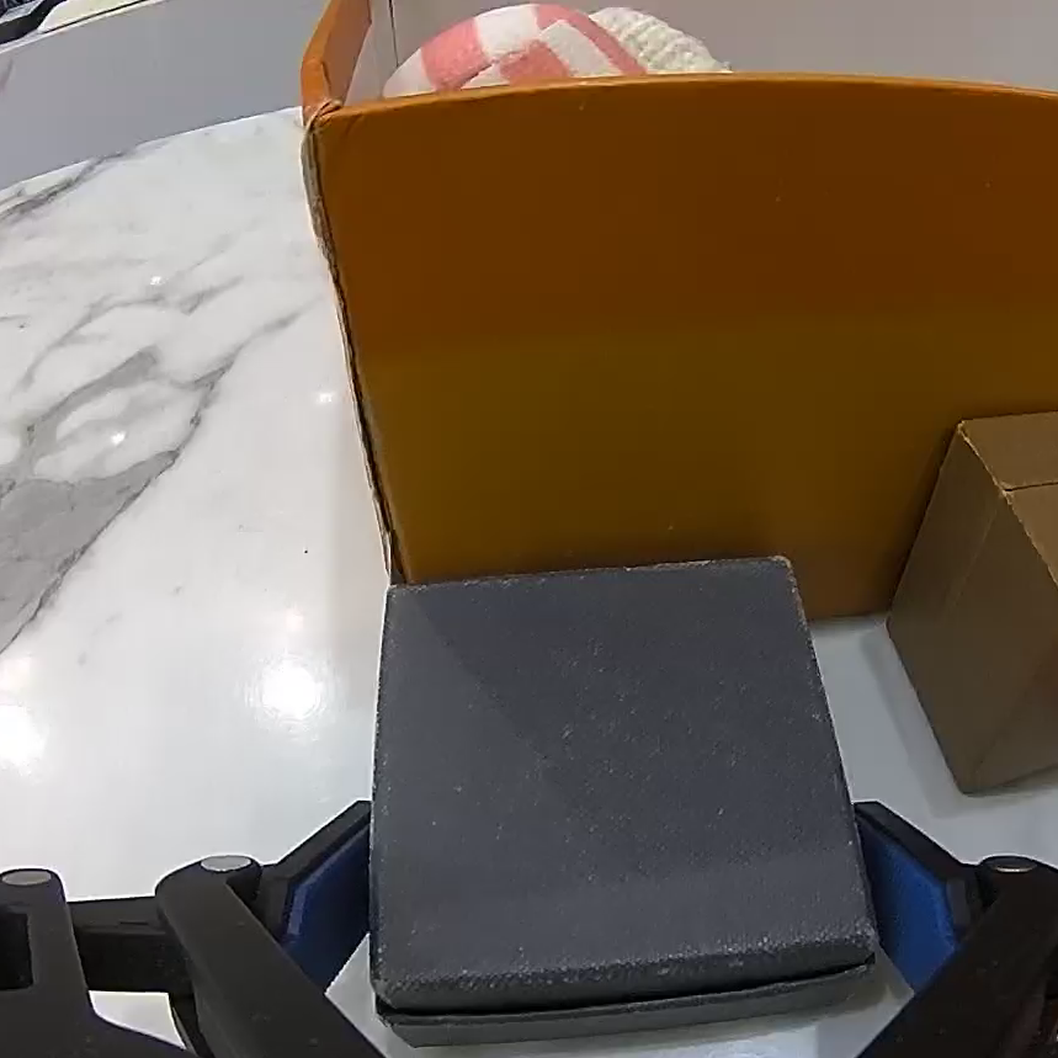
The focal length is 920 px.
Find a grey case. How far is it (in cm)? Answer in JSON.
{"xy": [607, 780], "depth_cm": 12.4}
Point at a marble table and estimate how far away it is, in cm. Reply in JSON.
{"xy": [4, 472], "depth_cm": 22.4}
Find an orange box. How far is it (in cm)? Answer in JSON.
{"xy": [866, 324], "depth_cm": 12.8}
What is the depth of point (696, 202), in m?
0.108
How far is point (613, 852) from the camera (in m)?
0.118
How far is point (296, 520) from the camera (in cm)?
21.0
